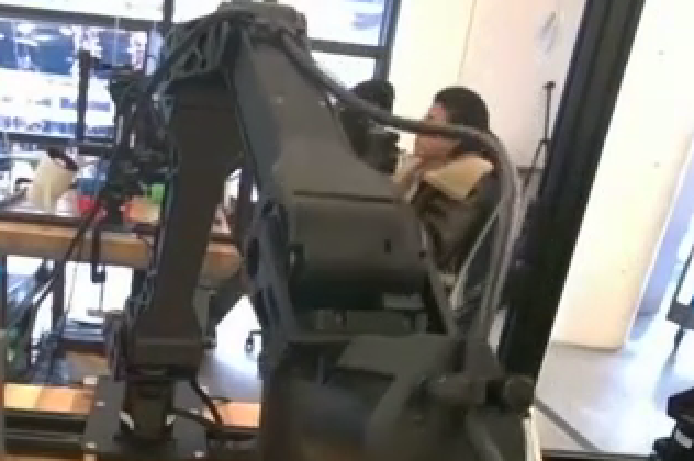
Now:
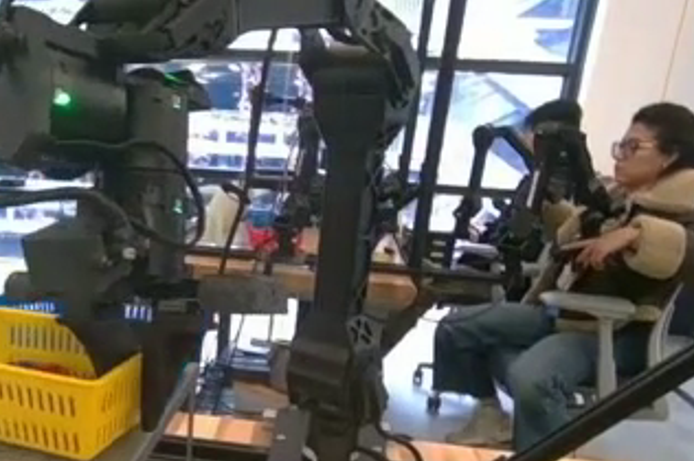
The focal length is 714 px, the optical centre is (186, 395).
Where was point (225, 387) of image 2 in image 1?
[58, 358]
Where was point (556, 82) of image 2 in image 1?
[370, 63]
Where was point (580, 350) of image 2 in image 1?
hidden
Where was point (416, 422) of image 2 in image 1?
[242, 385]
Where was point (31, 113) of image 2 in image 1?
moved
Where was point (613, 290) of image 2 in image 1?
hidden
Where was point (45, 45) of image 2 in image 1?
moved
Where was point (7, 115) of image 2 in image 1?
moved
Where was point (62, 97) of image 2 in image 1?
moved
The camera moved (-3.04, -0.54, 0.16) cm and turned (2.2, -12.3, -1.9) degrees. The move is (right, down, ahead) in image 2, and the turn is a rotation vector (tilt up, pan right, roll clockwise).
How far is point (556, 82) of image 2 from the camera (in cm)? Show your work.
Match in image 1: (370, 63)
Lens distortion: small
Without the rotation = (370, 63) rotated by (-2.2, 12.3, 1.9) degrees = (553, 79)
Parallax in x = 553 - 556 = -3 px, too small to triangulate
Depth ≈ 366.7 cm
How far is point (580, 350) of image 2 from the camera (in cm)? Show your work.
Match in image 1: hidden, so can't triangulate
Depth ≈ 205.7 cm
